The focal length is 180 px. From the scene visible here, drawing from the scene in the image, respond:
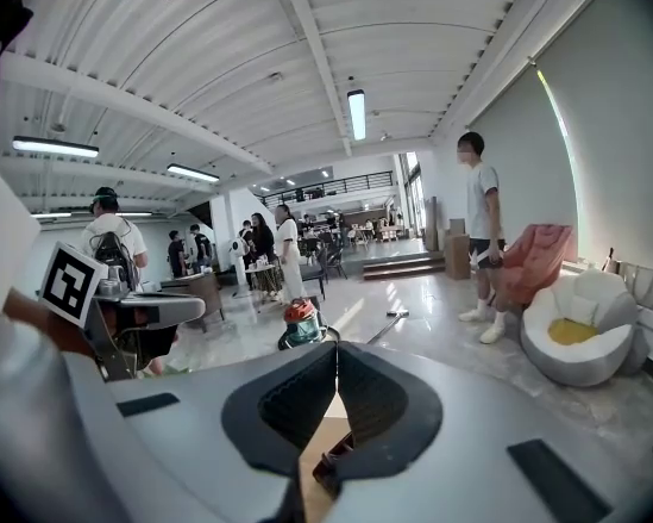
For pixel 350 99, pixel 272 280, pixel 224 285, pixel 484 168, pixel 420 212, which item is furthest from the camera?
pixel 224 285

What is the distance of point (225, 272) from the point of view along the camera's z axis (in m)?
4.883

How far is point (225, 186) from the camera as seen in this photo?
4.203 meters

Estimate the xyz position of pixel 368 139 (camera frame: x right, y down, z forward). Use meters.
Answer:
(0.843, -2.500, 3.191)

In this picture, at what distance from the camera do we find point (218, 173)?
361.9cm

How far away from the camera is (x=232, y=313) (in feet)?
9.073

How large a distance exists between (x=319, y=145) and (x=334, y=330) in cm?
341.2

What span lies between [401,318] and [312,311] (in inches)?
39.14

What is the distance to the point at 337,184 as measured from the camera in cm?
446.1

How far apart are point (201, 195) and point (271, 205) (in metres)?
2.043

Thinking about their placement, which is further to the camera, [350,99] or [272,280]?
[272,280]

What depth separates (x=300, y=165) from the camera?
3766 millimetres

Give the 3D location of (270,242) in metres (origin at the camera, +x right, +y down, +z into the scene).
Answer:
(-0.941, -0.314, 2.947)

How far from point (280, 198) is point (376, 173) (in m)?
2.679

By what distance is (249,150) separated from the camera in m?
2.967

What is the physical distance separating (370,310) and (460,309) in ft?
3.543

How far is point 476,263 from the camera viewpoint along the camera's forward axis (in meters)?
1.202

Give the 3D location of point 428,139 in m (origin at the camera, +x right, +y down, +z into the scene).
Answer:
(2.215, -2.635, 3.087)

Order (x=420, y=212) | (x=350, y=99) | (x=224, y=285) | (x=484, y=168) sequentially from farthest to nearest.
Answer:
(x=224, y=285), (x=420, y=212), (x=350, y=99), (x=484, y=168)

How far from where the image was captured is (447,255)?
276.1cm

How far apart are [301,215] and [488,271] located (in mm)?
4353

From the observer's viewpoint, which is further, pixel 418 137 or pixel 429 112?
pixel 418 137

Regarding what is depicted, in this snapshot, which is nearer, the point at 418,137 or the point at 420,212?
the point at 418,137
